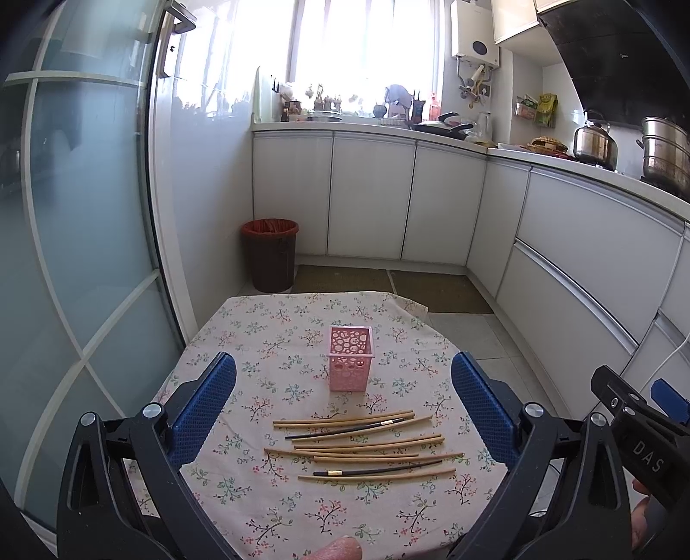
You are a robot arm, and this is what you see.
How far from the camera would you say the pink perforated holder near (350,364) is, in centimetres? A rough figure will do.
43 centimetres from the camera.
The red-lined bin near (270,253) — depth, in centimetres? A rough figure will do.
Depth: 113 centimetres.
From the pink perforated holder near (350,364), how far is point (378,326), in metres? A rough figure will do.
Estimated: 0.23 metres.
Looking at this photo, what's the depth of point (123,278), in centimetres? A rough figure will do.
It's roughly 34 centimetres from the lens.
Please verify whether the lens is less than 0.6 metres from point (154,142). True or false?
True.
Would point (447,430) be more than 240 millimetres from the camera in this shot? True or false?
True.
